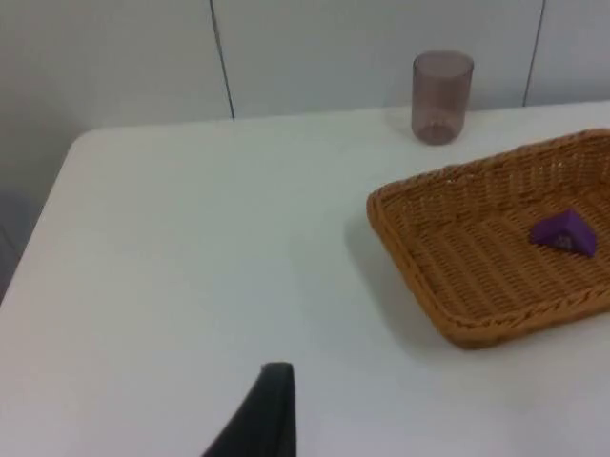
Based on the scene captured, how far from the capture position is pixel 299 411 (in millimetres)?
474

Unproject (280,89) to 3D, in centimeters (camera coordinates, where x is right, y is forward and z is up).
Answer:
(-3.9, 81.6, 20.9)

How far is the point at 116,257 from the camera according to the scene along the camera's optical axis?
62.5 centimetres

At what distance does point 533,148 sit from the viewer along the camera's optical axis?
0.62 m

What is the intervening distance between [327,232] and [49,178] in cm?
47.9

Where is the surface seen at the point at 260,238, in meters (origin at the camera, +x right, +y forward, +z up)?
(-0.052, 0.634, 0.001)

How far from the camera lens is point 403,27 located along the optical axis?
2.481 feet

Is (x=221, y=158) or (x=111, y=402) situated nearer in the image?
(x=111, y=402)

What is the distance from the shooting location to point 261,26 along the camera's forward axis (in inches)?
29.62

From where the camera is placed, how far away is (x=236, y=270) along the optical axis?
1.963 ft

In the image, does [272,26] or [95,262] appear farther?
[272,26]

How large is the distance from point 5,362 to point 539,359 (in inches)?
18.42

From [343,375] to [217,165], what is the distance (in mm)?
357

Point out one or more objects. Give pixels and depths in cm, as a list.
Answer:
- basket [448, 276]: 56.8 cm
- block [564, 232]: 56.9 cm

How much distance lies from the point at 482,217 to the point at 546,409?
0.23 m

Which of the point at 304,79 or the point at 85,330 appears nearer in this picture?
the point at 85,330

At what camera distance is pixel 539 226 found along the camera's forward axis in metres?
0.60

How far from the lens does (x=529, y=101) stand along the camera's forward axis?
32.97 inches
